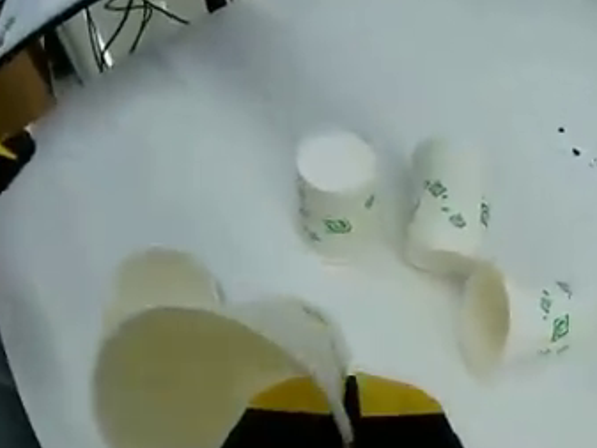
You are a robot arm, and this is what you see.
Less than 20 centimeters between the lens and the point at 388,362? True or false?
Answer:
False.
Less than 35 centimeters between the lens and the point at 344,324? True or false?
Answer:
True.
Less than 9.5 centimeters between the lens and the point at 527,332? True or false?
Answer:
False.
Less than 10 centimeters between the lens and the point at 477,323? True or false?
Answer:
False.
